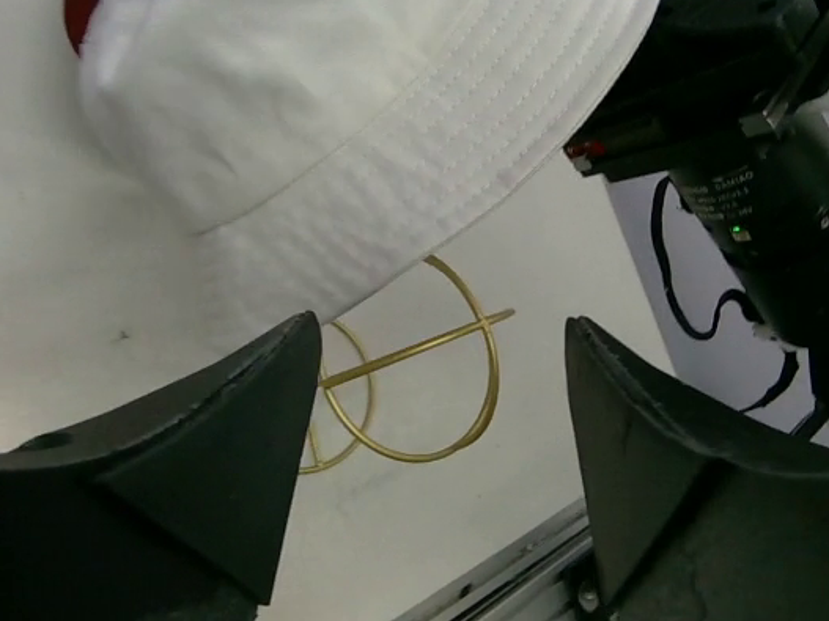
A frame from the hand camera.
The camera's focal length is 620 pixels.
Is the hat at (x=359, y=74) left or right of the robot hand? left
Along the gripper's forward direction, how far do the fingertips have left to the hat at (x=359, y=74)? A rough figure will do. 8 centimetres
